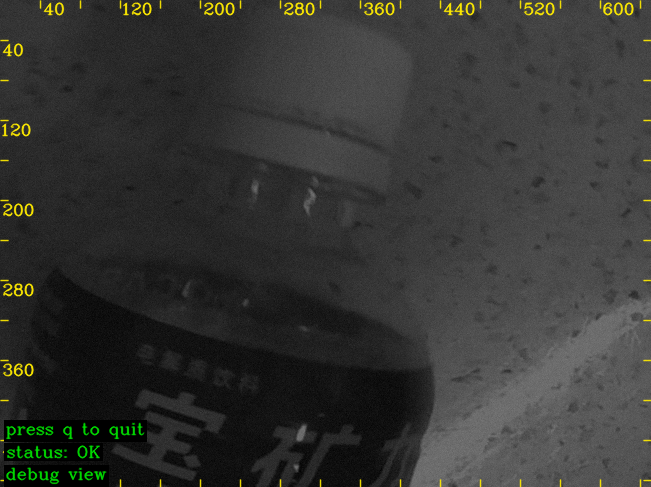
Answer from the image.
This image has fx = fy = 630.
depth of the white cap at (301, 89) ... 8 centimeters
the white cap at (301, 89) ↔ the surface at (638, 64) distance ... 9 centimeters
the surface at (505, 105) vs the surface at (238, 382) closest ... the surface at (238, 382)
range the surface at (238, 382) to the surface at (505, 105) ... 9 centimeters
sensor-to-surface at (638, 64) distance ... 14 centimeters
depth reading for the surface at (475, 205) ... 14 centimeters
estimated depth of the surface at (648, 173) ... 14 centimeters
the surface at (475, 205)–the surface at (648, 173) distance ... 4 centimeters
